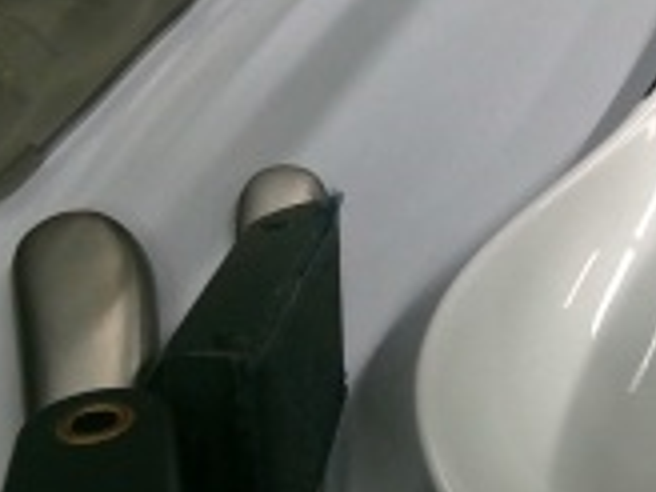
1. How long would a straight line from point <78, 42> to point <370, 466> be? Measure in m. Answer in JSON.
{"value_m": 0.072}
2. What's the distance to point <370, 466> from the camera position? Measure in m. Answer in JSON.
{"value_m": 0.114}
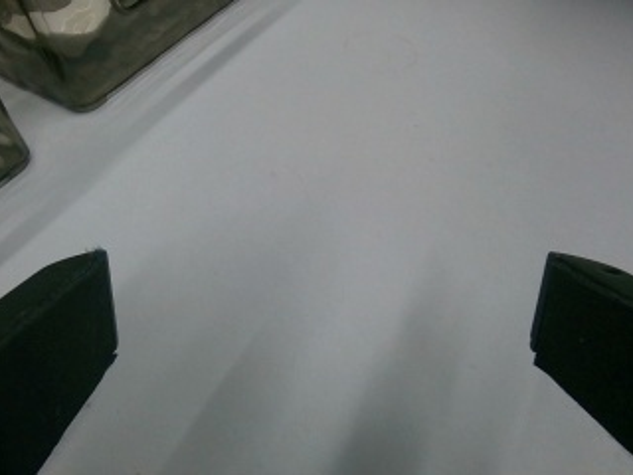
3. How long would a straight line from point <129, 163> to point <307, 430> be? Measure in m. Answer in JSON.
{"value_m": 0.128}
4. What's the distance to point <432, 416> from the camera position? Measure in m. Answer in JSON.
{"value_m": 0.130}
